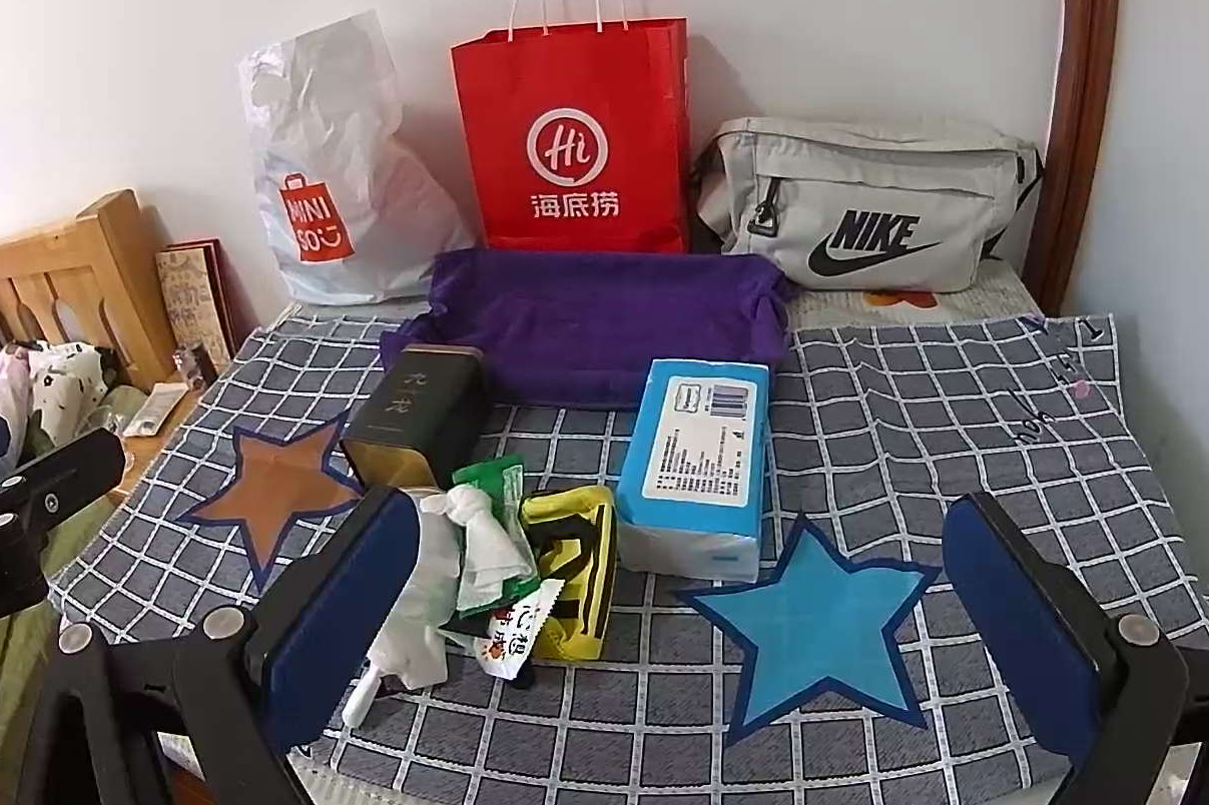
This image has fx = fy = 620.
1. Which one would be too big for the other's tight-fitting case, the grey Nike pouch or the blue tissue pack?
the grey Nike pouch
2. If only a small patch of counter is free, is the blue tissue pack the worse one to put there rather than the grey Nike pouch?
no
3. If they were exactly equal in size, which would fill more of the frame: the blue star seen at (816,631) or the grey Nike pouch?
the blue star
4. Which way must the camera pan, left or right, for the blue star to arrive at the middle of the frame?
right
